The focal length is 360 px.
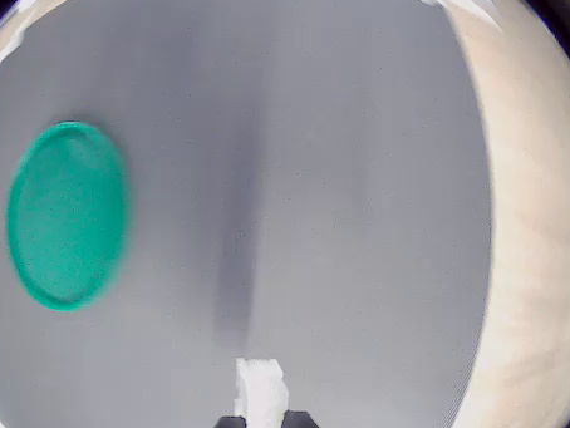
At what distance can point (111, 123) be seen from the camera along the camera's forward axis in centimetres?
13.2

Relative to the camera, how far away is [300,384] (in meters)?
0.123

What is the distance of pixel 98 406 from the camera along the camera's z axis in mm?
121

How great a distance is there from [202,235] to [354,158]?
0.204 feet

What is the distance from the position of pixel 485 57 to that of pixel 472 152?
2.78 inches

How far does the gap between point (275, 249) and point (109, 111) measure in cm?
9.5

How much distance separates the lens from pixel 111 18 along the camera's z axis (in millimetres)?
138

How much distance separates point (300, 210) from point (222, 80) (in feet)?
0.201

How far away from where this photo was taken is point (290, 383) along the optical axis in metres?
0.123

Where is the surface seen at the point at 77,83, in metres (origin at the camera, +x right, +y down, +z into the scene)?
(-0.106, -0.071, 0.134)

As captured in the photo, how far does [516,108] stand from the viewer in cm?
13.2

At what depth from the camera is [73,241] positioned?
0.126m

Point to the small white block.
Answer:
[260,399]

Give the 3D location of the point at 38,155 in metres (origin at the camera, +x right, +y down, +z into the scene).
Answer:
(-0.124, -0.034, 0.130)

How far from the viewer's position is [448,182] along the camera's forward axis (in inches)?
5.05
